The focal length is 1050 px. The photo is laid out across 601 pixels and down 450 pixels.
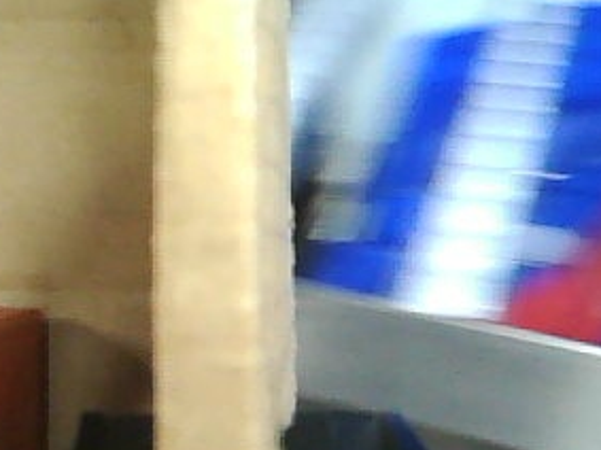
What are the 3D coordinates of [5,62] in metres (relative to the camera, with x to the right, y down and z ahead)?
(-0.075, -0.041, 0.262)

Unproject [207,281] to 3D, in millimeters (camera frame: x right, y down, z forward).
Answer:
(-7, 4, 77)

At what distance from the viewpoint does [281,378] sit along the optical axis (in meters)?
0.088

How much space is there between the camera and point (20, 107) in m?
0.262

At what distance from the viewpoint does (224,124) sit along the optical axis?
3.06 inches

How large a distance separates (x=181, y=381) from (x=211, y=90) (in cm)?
2.2

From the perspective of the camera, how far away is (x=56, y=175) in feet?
0.858

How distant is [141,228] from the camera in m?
0.260

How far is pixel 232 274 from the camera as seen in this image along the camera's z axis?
3.02 inches

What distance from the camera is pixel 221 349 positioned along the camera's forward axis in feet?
0.251

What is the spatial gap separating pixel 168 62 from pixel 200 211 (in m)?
0.012

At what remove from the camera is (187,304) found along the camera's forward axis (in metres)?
0.077

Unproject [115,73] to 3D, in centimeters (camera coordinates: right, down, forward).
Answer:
(-4.7, -3.8, 26.1)

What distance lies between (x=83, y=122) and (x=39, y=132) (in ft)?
0.039

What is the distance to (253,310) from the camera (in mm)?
77
